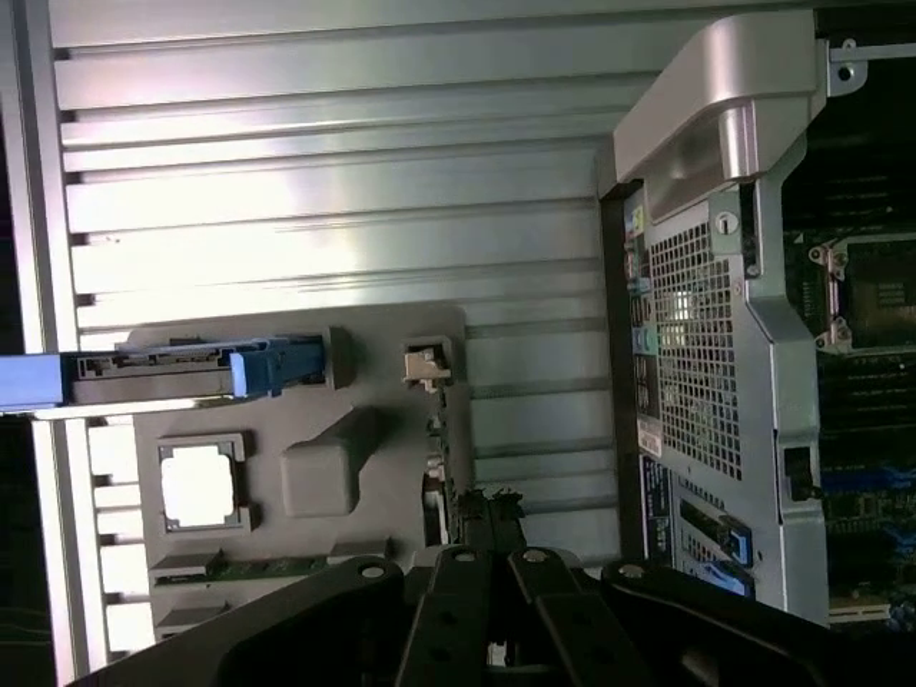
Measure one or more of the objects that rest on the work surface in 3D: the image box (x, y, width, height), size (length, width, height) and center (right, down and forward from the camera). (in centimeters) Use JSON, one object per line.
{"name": "silver computer case", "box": [597, 11, 233, 613], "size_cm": [25.4, 4.5, 16.6], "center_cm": [12.4, 0.7, 28.6]}

